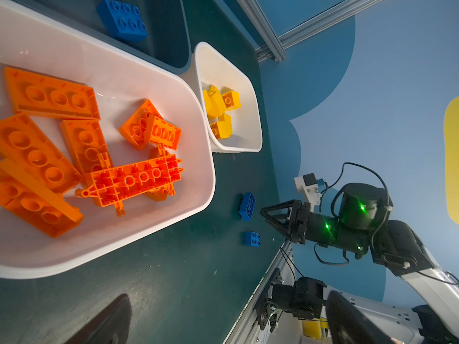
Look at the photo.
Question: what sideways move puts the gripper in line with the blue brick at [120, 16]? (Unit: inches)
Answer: 4.8 to the left

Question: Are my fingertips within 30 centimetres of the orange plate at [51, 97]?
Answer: yes

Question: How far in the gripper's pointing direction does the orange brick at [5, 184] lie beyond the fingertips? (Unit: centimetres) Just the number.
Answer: 7.1

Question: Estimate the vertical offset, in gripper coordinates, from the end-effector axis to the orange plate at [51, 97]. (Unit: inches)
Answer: 3.1 up

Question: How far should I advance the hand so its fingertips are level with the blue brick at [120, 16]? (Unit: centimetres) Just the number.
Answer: 23.0

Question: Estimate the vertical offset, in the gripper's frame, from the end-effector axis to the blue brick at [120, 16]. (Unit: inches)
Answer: 6.1 up

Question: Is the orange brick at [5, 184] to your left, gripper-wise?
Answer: yes

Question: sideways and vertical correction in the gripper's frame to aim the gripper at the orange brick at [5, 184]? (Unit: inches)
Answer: 6.4 to the left, then 1.1 up

